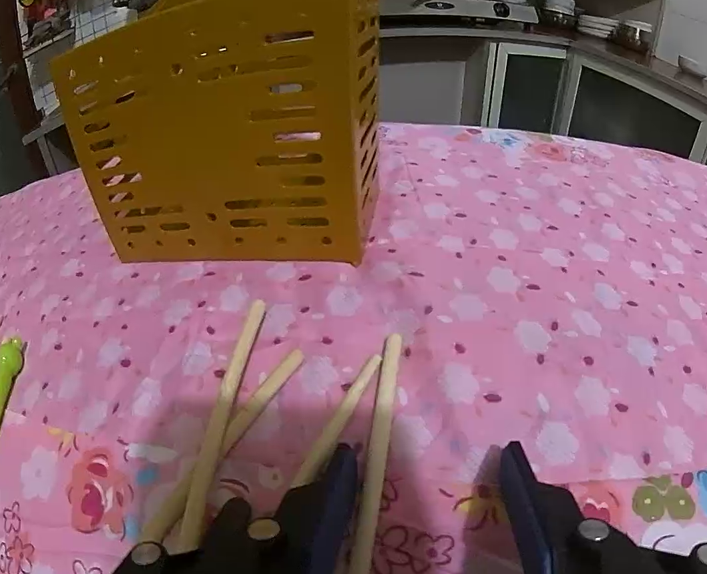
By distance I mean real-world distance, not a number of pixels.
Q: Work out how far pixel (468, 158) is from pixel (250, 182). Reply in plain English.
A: I'd say 163 millimeters.
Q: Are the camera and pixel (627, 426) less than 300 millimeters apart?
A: yep
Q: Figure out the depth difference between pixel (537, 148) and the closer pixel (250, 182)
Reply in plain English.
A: My estimate is 110 millimeters.
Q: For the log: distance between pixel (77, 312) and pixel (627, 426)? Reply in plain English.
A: My estimate is 264 millimeters.
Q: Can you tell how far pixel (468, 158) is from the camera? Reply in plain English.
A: About 272 millimeters.
